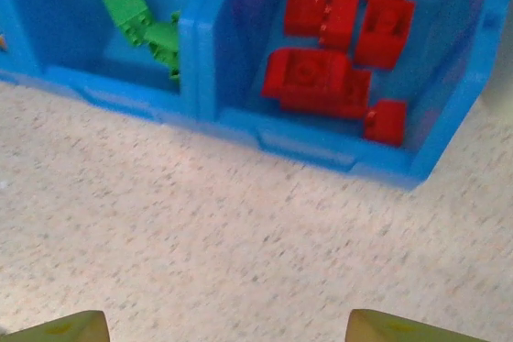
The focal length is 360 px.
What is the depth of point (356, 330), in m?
0.09
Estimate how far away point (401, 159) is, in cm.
21.9
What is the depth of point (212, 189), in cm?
29.8
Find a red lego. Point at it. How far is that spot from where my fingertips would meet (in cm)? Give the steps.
Where the fingertips would meet: pixel (226, 328), depth ~ 9.3 cm
Red lego: pixel (387, 16), depth ~ 25.6 cm
Ahead = object depth - fingertip depth = 25.6 - 9.3 = 16.3 cm
Right of the fingertips ~ 11.9 cm
Down from the fingertips ~ -16.3 cm
Total distance = sqrt(ahead**2 + right**2 + down**2) = sqrt(16.3**2 + 11.9**2 + (-16.3)**2) = 25.9 cm
